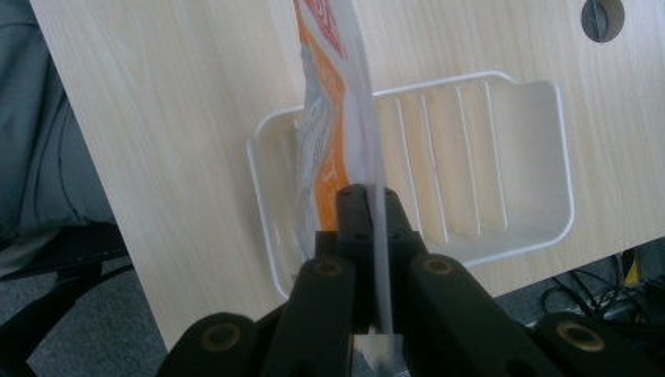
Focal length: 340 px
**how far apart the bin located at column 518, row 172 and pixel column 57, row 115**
about 45.5 cm

